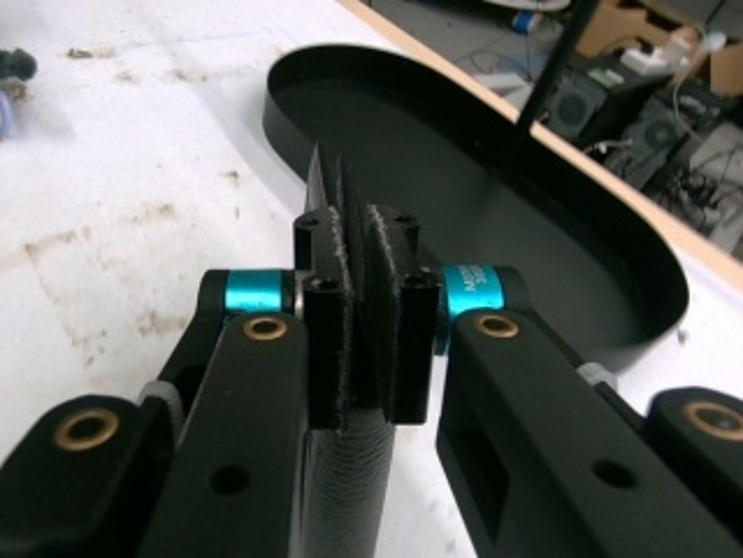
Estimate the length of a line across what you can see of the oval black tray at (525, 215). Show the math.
True span ≈ 29.0 cm
Edge pixels: (278, 62), (671, 327)
Span in the image = √((671 - 278)² + (327 - 62)²) = 474 px
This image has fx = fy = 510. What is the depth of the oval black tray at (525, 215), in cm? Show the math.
Distance = focal length · true span / span in the image = 510 · 29.0 / 474 = 31.2 cm
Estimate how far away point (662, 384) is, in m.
0.26
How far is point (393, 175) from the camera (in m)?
0.33
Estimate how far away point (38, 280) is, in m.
0.23
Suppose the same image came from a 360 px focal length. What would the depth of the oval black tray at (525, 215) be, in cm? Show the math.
Distance = focal length · true span / span in the image = 360 · 29.0 / 474 = 22.0 cm
